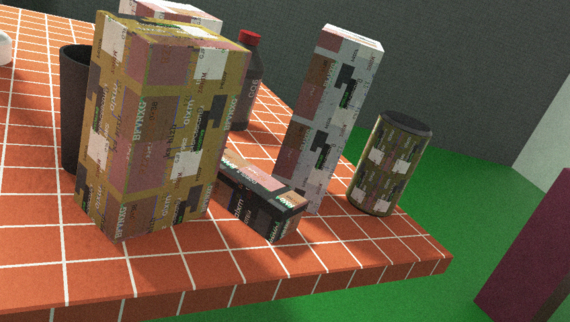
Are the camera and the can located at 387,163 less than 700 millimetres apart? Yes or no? yes
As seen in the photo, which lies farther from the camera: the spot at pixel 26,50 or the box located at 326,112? Of the pair the spot at pixel 26,50 and the box located at 326,112, the one farther out is the spot at pixel 26,50.
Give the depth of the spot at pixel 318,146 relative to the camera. The picture puts the spot at pixel 318,146 at a depth of 441 millimetres.
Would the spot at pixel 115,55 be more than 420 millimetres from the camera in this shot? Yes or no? no
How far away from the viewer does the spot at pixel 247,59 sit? The distance from the camera to the spot at pixel 247,59 is 337 millimetres.
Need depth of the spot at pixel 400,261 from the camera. Seen from the camera, the spot at pixel 400,261 lies at a depth of 444 millimetres.
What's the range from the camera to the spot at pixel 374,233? Relative to the camera, the spot at pixel 374,233 sits at a depth of 478 millimetres.
